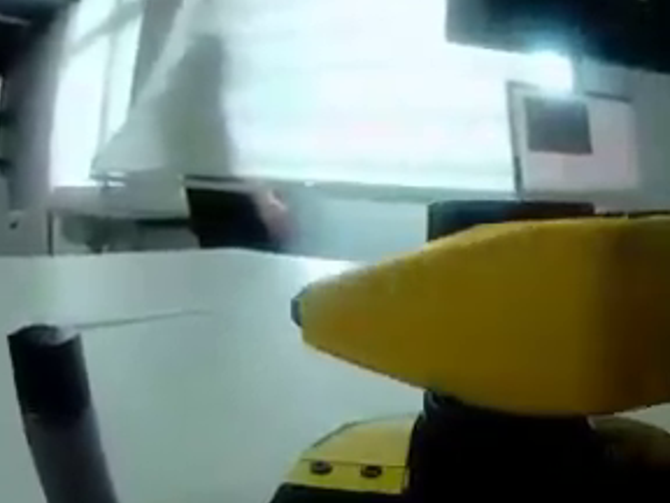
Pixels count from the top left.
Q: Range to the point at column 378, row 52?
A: 157.2 cm.
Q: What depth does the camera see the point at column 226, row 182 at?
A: 205.5 cm.
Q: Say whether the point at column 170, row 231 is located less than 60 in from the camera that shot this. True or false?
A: False.
